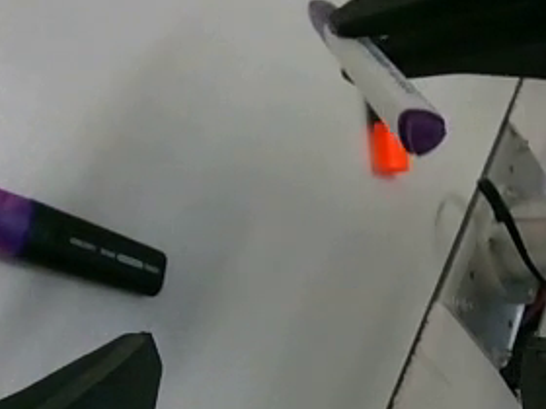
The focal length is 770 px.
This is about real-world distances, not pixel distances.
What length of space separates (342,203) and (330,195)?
0.011 meters

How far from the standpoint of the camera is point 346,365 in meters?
0.468

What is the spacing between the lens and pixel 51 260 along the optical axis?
0.347 m

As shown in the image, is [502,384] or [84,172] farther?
[502,384]

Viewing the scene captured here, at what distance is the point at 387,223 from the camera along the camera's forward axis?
52.3cm

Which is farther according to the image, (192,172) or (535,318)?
(535,318)

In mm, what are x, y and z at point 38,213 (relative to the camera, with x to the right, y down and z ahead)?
(-100, 4, 344)

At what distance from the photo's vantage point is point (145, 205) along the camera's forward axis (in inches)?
15.63

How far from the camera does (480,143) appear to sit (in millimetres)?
625

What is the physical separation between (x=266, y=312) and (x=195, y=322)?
4.9 cm

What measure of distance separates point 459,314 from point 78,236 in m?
0.302

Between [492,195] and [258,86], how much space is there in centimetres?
22.5

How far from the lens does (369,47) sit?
246mm

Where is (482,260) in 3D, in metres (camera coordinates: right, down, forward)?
(0.164, 0.043, 0.582)

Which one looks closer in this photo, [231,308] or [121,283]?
[121,283]

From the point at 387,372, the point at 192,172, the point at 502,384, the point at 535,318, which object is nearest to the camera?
the point at 192,172

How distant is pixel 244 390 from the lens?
0.413 meters

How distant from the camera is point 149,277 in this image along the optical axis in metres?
0.377

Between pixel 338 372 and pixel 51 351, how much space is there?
0.182m

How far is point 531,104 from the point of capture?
69.0 centimetres

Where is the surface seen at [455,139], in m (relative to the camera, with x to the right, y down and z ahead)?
(0.145, -0.052, 0.601)

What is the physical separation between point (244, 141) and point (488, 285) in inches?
9.68

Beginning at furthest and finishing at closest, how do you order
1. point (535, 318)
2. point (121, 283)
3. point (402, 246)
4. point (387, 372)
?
point (535, 318)
point (402, 246)
point (387, 372)
point (121, 283)
